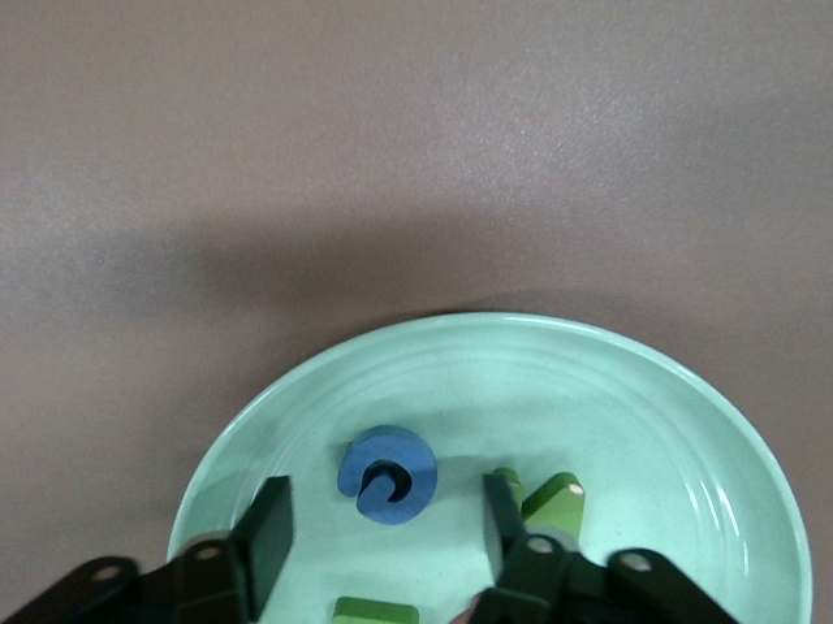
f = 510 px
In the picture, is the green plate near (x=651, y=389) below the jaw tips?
No.
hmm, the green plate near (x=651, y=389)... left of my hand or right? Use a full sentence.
To center on the green plate near (x=651, y=389), the arm must translate right.
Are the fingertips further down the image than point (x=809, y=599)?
No.
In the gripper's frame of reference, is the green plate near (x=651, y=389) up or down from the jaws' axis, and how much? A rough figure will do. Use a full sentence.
For the arm to point straight at the green plate near (x=651, y=389), its up/down shift in the gripper's own frame is 4 cm up.
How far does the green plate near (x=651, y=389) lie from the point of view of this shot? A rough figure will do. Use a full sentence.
In camera coordinates, the green plate near (x=651, y=389) has a depth of 15 cm.
